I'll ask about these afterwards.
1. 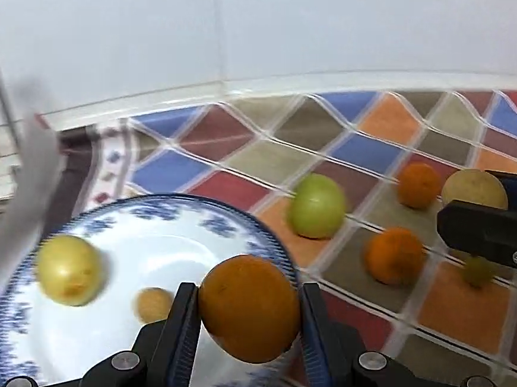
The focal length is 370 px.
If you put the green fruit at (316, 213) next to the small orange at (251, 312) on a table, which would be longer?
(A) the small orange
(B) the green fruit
B
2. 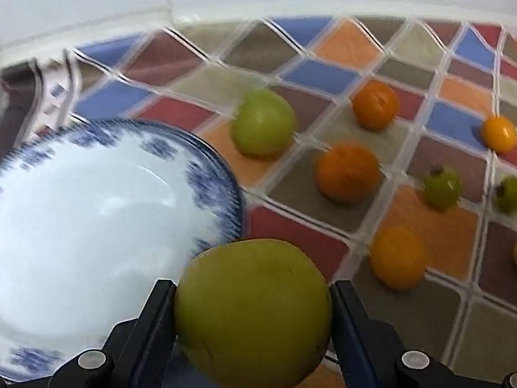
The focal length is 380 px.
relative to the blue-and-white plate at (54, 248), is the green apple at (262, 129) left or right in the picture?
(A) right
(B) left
A
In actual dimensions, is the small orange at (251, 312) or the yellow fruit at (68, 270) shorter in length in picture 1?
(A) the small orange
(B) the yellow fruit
A
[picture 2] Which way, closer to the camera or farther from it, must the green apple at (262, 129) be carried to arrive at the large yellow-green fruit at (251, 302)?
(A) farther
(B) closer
B
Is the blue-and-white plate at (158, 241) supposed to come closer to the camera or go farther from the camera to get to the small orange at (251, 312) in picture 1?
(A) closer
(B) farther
A
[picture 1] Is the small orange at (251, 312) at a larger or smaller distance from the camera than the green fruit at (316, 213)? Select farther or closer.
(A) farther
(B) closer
B
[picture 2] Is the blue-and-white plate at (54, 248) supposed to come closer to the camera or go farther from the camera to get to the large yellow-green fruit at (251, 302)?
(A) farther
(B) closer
B
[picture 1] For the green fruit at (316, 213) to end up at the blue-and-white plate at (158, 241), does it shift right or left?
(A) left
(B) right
A
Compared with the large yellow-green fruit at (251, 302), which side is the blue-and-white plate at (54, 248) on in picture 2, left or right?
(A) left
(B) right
A
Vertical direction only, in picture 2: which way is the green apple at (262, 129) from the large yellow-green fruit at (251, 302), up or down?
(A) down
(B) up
B
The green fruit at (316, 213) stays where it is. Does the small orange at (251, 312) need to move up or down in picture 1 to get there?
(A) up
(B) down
A
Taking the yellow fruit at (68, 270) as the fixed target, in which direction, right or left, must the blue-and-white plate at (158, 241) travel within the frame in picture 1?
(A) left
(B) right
A
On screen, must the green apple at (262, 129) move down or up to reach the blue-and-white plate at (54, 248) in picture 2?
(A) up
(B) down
B
